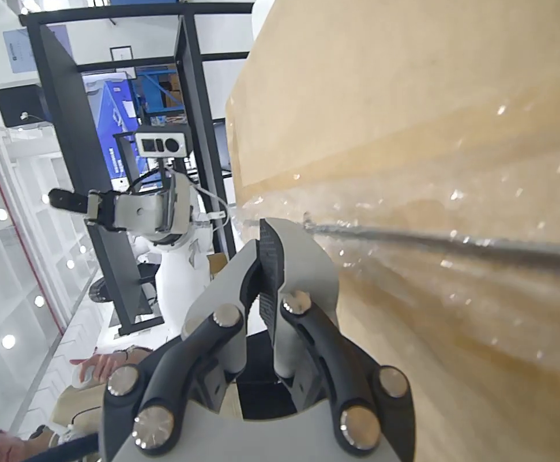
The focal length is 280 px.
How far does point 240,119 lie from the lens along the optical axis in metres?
0.24

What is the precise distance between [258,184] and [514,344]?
0.18 m

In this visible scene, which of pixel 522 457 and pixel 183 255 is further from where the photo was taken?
pixel 183 255

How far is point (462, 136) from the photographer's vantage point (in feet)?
0.23

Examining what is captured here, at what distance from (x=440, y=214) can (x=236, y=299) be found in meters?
0.07

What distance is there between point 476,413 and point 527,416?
0.055ft

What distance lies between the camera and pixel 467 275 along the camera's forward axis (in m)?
0.08

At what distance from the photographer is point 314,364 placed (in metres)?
0.08

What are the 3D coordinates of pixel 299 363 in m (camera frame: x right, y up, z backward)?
(0.005, -0.042, -0.087)

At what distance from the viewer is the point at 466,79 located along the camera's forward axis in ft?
0.21

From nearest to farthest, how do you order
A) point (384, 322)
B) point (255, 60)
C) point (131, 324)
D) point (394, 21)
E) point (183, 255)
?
1. point (394, 21)
2. point (384, 322)
3. point (255, 60)
4. point (183, 255)
5. point (131, 324)

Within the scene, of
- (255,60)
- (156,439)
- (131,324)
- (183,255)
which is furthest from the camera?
(131,324)

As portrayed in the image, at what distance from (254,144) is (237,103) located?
0.05 meters

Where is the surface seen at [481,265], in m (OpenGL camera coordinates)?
(0.052, -0.010, -0.072)

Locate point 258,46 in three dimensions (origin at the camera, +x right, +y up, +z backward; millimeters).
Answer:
(-14, 110, -162)

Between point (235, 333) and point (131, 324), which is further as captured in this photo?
point (131, 324)

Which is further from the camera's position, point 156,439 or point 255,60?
point 255,60

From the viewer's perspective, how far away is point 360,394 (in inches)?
2.51

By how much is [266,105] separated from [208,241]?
34.3 centimetres

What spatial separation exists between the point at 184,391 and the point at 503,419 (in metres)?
0.09

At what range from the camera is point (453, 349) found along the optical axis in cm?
8.6

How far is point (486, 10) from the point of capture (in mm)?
55

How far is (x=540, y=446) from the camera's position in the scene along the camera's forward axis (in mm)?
65
